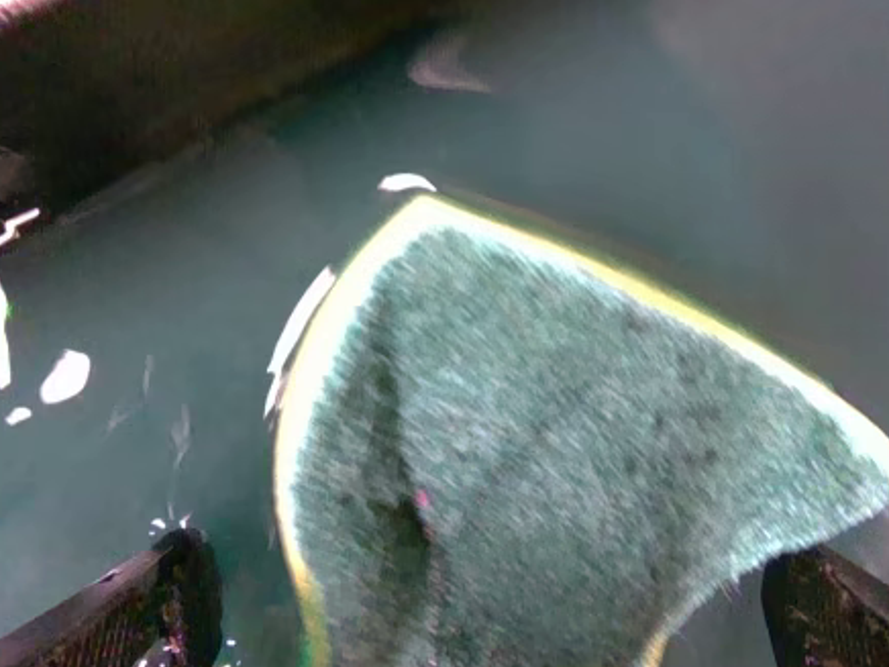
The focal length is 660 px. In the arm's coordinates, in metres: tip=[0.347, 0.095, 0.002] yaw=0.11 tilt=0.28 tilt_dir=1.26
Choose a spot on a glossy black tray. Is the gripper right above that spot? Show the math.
Glossy black tray: at (127, 331)
Going straight down, the gripper lands at: (486, 567)
Gap right in the image ≈ -0.050 m
Gap up in the image ≈ 0.034 m
Image right, in the arm's axes = (cos(yaw), sin(yaw)) = (cos(0.11), sin(0.11)) = (0.994, 0.110)
Image up, in the arm's axes = (-sin(yaw), cos(yaw)) = (-0.110, 0.994)
Move = gap right · image right + gap up · image up = -0.050 · (0.994, 0.110) + 0.034 · (-0.110, 0.994) = (-0.053, 0.028) m
New position = tip + move = (0.347, 0.095) + (-0.053, 0.028) = (0.294, 0.123) m
Distance to move = √((-0.053)² + 0.028²) = 0.060 m
Lined up (within 0.02 m)? 0.060 ≥ 0.02, so no
